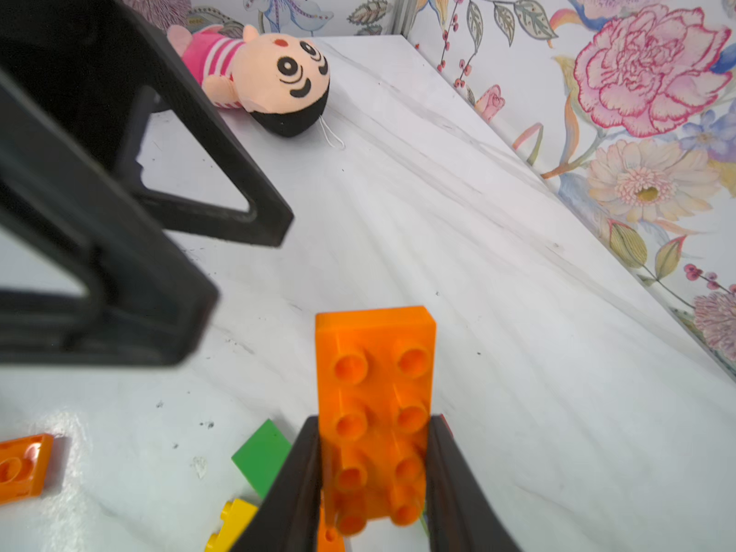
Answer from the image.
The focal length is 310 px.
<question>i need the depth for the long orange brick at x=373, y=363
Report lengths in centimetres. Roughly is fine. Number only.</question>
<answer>8</answer>
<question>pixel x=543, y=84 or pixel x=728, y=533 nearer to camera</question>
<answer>pixel x=728, y=533</answer>
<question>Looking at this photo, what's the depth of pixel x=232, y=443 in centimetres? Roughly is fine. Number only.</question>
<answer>23</answer>
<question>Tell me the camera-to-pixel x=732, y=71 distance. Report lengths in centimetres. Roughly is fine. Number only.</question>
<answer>31</answer>
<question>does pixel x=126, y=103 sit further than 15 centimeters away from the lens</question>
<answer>no</answer>
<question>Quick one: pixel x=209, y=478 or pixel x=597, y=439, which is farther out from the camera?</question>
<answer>pixel x=597, y=439</answer>
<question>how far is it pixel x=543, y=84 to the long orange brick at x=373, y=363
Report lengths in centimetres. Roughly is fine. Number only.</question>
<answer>55</answer>
